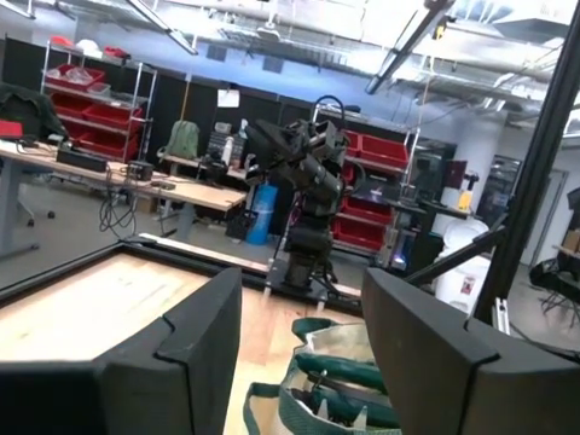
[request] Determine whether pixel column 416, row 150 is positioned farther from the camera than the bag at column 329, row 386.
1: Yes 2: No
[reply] 1: Yes
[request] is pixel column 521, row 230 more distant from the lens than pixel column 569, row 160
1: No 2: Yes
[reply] 1: No
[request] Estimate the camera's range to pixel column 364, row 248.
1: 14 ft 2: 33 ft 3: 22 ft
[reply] 1: 14 ft
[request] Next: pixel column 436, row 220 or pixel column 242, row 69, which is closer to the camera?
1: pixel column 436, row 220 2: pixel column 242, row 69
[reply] 1: pixel column 436, row 220
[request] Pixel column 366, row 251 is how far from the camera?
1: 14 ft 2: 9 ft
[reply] 1: 14 ft
